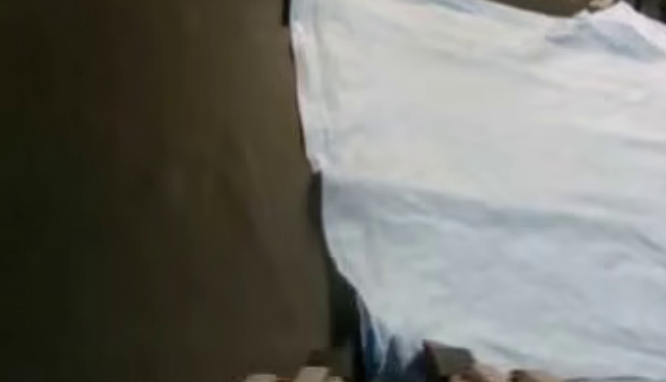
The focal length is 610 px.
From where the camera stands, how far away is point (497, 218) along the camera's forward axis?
0.313 meters

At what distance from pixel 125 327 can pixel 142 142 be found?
11.2cm

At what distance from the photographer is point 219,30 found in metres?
0.415

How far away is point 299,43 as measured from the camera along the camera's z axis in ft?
1.388

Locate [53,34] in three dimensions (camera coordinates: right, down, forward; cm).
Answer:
(-15.8, -8.8, 36.1)

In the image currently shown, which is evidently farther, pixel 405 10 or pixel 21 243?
pixel 405 10

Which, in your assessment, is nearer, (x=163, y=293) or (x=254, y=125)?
(x=163, y=293)

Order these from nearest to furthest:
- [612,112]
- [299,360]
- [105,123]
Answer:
[299,360]
[105,123]
[612,112]

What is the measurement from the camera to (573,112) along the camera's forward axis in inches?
17.64

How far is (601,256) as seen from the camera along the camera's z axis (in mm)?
313

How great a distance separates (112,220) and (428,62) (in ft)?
0.904

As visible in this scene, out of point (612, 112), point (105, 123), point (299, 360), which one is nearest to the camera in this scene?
point (299, 360)

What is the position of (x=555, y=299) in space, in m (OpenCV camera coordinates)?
(0.104, 0.051, 0.279)

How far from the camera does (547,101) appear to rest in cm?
45.2

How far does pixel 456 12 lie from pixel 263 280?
1.281 feet

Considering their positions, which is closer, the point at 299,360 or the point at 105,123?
the point at 299,360

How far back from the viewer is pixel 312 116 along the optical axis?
0.353 m

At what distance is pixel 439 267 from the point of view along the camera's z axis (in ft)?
0.909

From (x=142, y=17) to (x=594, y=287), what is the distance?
315mm

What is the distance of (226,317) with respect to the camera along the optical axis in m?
0.230

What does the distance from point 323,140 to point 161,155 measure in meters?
0.086

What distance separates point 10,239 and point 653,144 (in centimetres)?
41.8

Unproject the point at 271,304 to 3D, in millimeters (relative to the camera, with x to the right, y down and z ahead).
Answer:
(-24, 45, 240)
